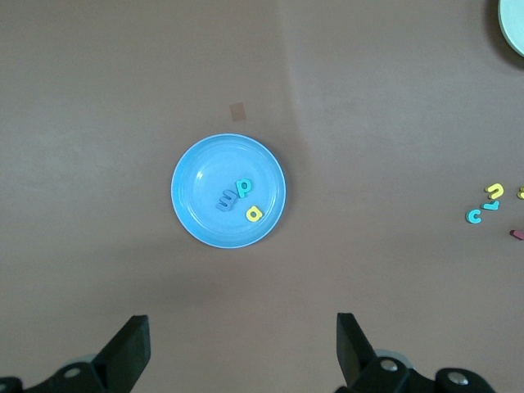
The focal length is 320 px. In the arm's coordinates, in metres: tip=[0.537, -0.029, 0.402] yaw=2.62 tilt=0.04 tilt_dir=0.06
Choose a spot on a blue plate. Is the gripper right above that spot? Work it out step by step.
Blue plate: at (221, 160)
Spot straight below the gripper: (266, 210)
Offset right in the picture: about -0.077 m
Offset up in the picture: about 0.090 m
Picture right, in the arm's axes = (cos(yaw), sin(yaw)) = (cos(2.62), sin(2.62)) = (-0.867, 0.498)
Picture up, in the arm's axes = (-sin(yaw), cos(yaw)) = (-0.498, -0.867)
Move = offset right * picture right + offset up * picture up = -0.077 * (-0.867, 0.498) + 0.090 * (-0.498, -0.867) = (0.022, -0.116) m
Target = tip + move = (0.537, -0.029) + (0.022, -0.116) = (0.559, -0.145) m
Length of the move = sqrt(0.022^2 + (-0.116)^2) = 0.118 m
Lined up (within 0.02 m)? 0.118 >= 0.02, so no
